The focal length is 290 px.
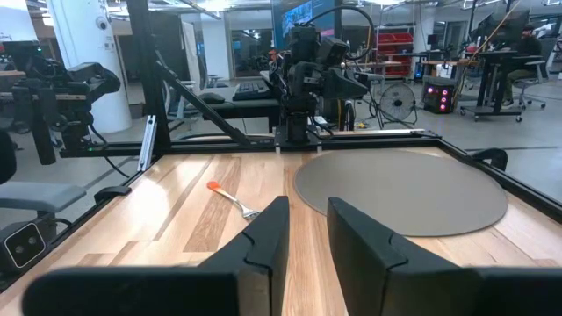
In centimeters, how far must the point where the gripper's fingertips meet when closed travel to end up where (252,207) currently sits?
38.9

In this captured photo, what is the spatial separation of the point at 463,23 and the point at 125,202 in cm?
570.0

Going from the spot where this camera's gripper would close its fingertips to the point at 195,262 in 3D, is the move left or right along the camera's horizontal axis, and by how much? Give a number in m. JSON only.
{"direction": "left", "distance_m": 0.118}

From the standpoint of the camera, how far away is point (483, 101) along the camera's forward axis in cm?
438.0

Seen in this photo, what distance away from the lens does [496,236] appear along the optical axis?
1.266 ft

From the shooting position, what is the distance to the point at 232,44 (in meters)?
4.67

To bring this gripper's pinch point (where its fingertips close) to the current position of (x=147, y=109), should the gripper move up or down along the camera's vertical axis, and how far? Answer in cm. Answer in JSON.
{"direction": "up", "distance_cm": 14.0}

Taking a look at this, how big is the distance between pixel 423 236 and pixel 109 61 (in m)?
4.56

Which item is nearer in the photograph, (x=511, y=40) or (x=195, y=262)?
(x=195, y=262)

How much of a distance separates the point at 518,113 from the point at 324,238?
5.14 m

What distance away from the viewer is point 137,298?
3.7 cm

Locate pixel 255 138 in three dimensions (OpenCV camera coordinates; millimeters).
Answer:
(-65, -56, 800)

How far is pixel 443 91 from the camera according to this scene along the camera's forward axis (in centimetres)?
447.9

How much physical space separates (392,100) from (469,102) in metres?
1.50

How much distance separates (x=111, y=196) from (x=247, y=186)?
0.26m

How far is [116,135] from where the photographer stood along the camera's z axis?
12.972 feet

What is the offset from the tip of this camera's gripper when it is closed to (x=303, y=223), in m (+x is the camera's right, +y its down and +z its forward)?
(0.026, 0.080, 0.327)

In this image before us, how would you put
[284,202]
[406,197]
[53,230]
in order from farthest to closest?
[406,197] > [53,230] > [284,202]

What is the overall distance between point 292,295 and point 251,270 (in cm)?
29.9

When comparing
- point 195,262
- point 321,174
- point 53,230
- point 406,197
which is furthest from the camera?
point 321,174

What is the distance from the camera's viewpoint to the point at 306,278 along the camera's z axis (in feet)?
1.09

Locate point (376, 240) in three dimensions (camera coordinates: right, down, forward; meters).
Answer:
(0.024, 0.020, 0.071)

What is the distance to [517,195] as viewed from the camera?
1.579 ft

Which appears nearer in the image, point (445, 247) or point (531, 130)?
point (445, 247)

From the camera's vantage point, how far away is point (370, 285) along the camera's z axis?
0.224 feet

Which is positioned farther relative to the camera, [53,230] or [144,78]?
[144,78]

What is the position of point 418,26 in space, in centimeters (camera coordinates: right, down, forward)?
(230.4, -218.5, 472.8)
